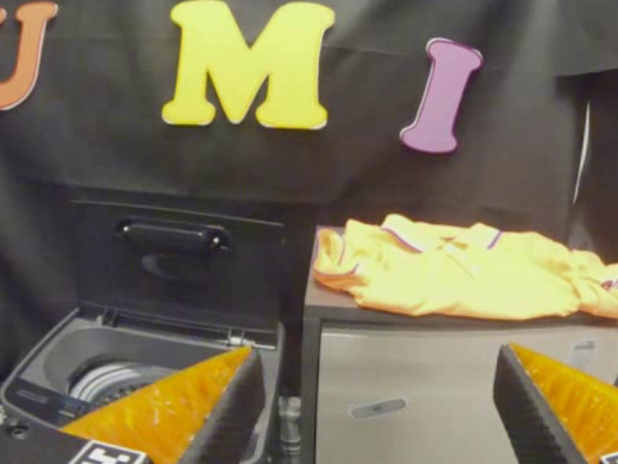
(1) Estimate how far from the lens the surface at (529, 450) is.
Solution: 9.9cm.
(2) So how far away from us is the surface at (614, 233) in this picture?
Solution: 80.0cm.
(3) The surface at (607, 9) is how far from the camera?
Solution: It's 64.0cm away.
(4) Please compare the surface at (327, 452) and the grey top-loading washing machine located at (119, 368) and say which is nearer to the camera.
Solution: The surface at (327, 452), it seems.
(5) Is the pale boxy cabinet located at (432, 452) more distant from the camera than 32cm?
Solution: Yes.
